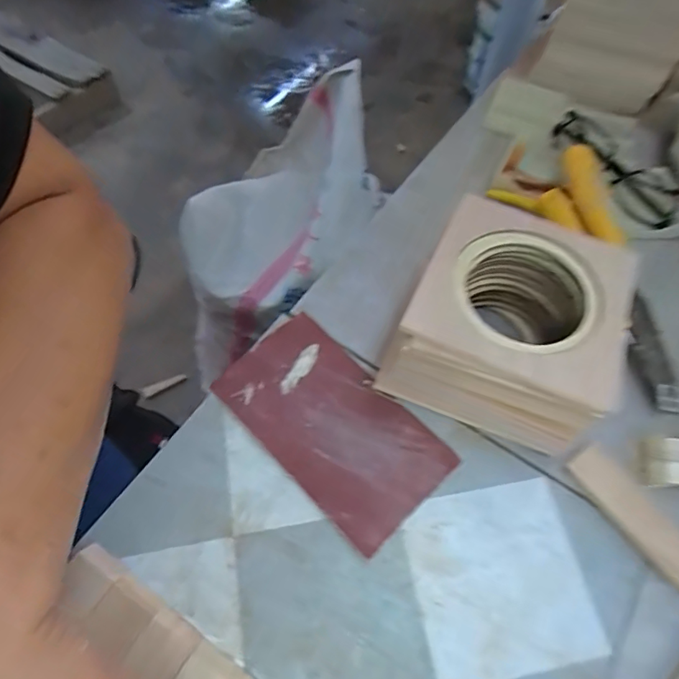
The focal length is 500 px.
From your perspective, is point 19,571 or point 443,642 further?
point 443,642

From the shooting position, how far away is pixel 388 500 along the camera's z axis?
320 mm

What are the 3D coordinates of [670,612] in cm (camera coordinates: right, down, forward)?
(20.2, 16.6, 30.2)

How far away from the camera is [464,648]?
0.288 metres

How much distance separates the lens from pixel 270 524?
0.314 meters

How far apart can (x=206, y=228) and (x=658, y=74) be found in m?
0.638

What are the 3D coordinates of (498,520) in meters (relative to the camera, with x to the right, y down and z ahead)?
(0.103, 0.117, 0.323)

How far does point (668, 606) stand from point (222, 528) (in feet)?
0.915

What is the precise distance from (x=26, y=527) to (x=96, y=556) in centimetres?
12.2

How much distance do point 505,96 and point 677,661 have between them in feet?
1.537

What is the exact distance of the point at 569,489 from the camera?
336mm

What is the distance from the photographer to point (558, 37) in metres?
0.500

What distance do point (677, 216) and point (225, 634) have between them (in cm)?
47.3

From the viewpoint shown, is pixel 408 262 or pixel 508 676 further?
pixel 408 262

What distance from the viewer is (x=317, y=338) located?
1.242ft

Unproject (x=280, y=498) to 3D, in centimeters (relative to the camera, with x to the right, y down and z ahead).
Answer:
(-3.8, 10.3, 32.2)

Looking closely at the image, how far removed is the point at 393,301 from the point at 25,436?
259 millimetres

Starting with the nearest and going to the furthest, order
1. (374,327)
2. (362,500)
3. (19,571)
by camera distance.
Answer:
1. (19,571)
2. (362,500)
3. (374,327)

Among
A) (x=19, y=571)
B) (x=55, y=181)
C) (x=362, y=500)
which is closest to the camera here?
(x=19, y=571)

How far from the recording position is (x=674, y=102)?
474 mm

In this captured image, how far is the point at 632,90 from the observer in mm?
548

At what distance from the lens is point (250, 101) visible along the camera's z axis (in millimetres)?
1625
